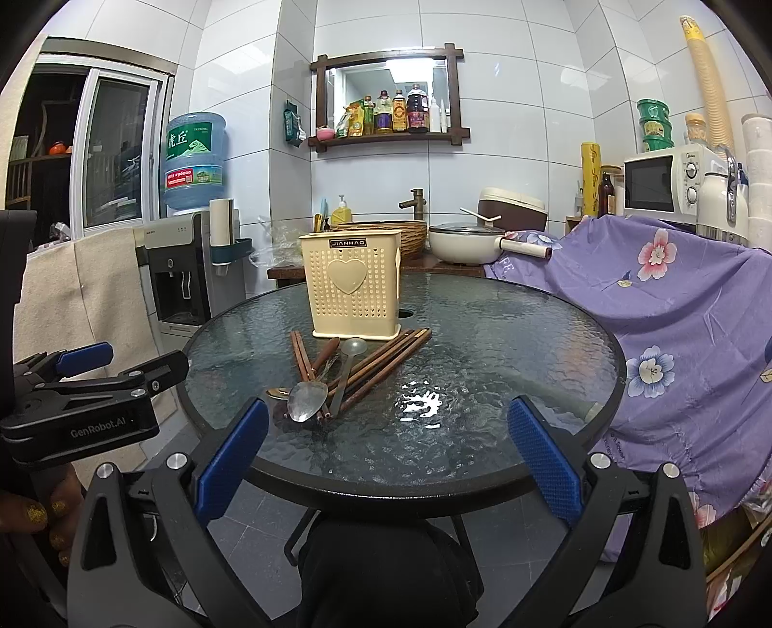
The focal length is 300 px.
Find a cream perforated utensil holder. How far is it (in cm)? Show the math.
Pixel: (352, 269)
Endpoints: (307, 284), (398, 284)
Size in the image = 398 - 307 = 91 px
Real size ≈ 13.5 cm
Depth = focal length × real size / size in the image = 300 × 13.5 / 91 = 44.5 cm
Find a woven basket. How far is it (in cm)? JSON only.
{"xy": [414, 230], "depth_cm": 104.3}
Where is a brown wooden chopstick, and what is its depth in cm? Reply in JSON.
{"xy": [424, 334], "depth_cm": 44.2}
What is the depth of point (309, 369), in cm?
32.9
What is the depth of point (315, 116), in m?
1.25
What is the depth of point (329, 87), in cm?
120.1
